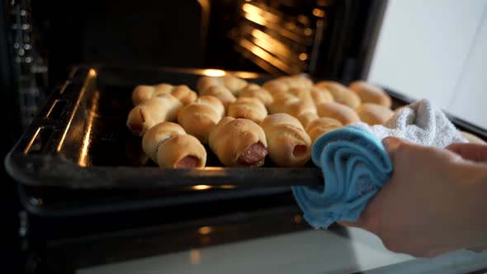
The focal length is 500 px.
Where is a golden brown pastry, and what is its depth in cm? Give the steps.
Position in the image: (163, 89)
Edges: (132, 92), (196, 92)
Span in pixels = 196 − 132 = 64 px
True span ≈ 10.1 cm
Distance from the camera = focal length × true span ÷ span in pixels = 500 × 10.1 ÷ 64 = 78.9 cm
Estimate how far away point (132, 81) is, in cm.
88.2
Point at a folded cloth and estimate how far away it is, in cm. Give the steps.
Position in the image: (366, 161)
Edges: (301, 209), (438, 108)
Span in pixels = √((438 − 301)² + (209 − 108)²) = 170 px
True span ≈ 18.8 cm
Distance from the camera = focal length × true span ÷ span in pixels = 500 × 18.8 ÷ 170 = 55.3 cm
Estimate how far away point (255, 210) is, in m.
0.766
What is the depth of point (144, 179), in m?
0.526
